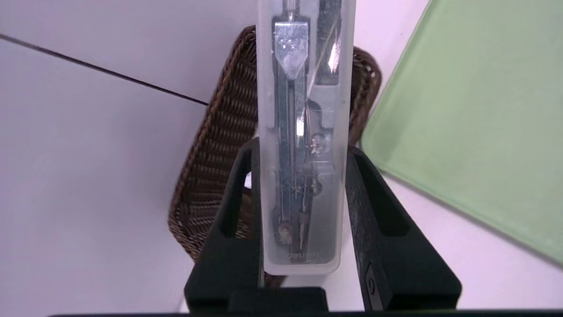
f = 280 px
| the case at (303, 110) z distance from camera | 13 centimetres |
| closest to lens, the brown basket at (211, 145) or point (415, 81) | point (415, 81) |
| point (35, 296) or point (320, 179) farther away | point (35, 296) |
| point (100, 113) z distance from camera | 29 centimetres |
